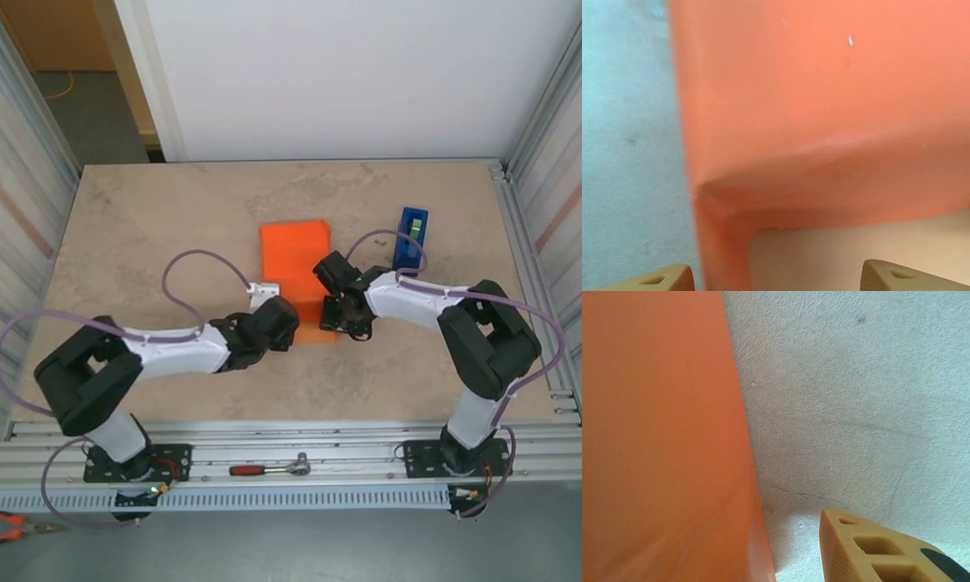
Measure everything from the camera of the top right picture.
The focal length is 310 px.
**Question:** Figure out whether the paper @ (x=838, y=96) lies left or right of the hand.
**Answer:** I'd say right.

